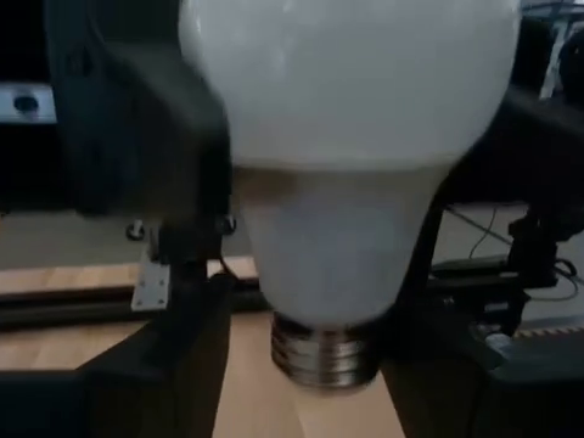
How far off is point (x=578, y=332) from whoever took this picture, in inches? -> I'd say 81.2 inches.
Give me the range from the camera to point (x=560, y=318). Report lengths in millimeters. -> About 2179 millimeters.
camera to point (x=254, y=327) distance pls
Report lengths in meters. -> About 0.563 meters.
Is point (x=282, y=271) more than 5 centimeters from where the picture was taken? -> Yes.
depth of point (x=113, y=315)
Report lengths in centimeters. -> Close to 54.0 centimeters.
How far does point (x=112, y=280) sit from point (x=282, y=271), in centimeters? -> Estimated: 63.8 centimeters.
